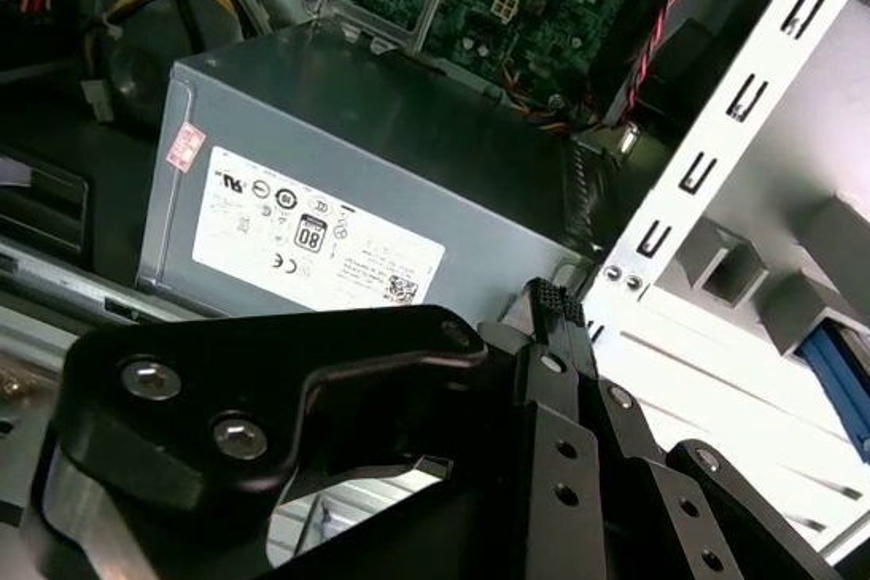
[request] I'd like the real length of the white sticker at (277, 234), please. Report lengths in mm.
[reply] about 77 mm
[request] Tell me how far into the scene the white sticker at (277, 234) sits, measured from the camera. Report lengths in mm.
[reply] about 207 mm
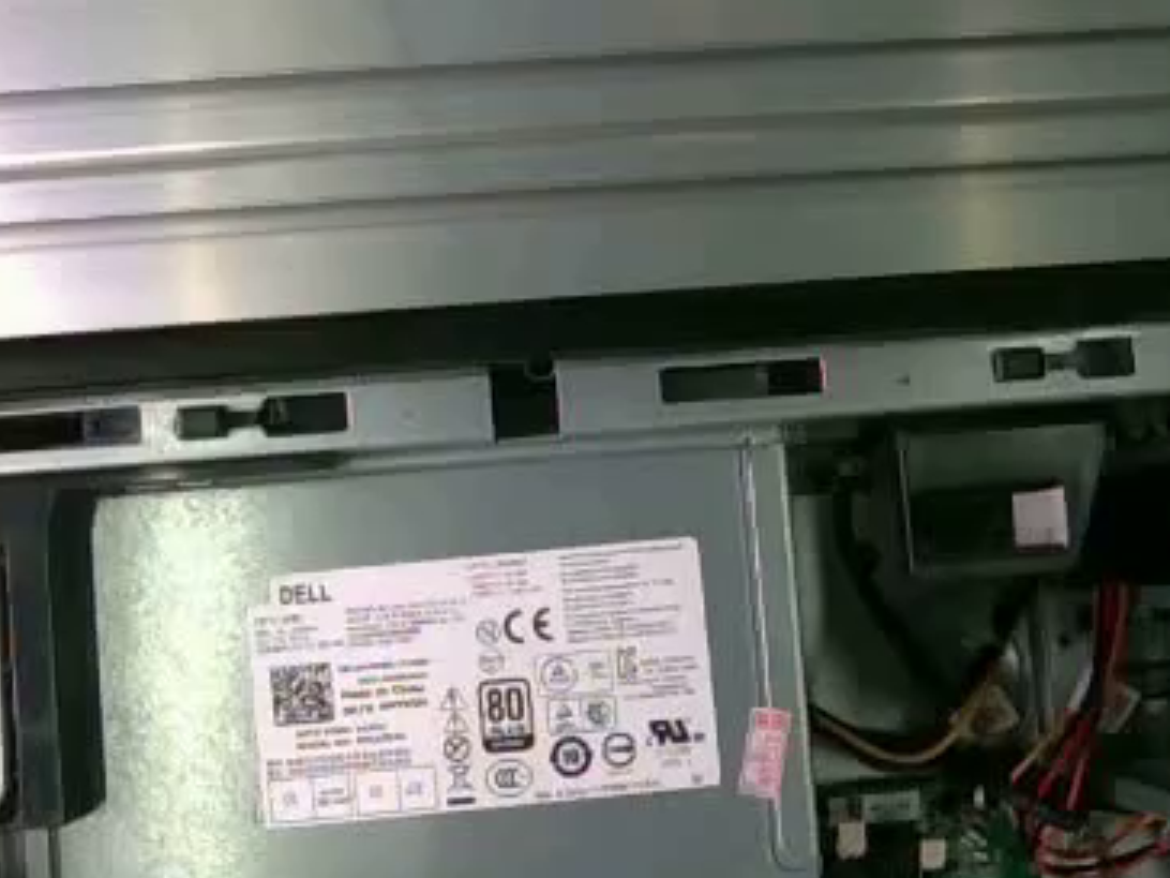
[request] Tell me how far into the scene the white sticker at (474, 680) sits, measured from the camera. Report lengths in mm.
[reply] about 215 mm
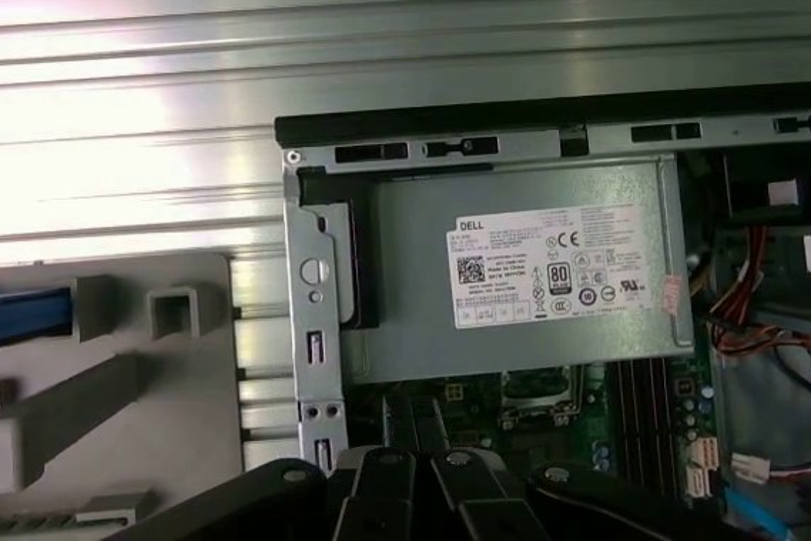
[request] Tell me how far into the scene the white sticker at (560, 263) sits, measured from the camera. Report lengths in mm.
[reply] about 218 mm
